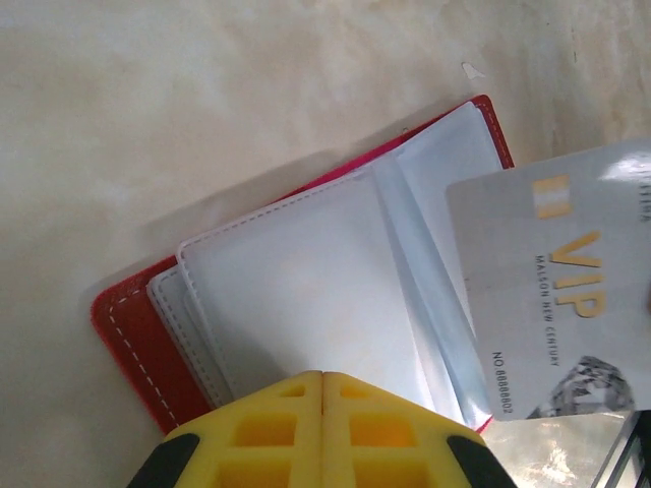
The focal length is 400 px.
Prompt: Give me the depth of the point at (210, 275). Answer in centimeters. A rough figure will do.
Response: 9 centimeters.

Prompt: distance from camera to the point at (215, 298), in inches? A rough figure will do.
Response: 4 inches.

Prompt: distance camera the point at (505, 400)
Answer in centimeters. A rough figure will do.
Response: 13 centimeters.

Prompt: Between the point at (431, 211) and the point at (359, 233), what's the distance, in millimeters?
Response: 32 millimeters.

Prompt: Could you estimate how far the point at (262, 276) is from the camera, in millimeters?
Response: 96 millimeters.

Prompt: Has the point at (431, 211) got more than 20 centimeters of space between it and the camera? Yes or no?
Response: No.

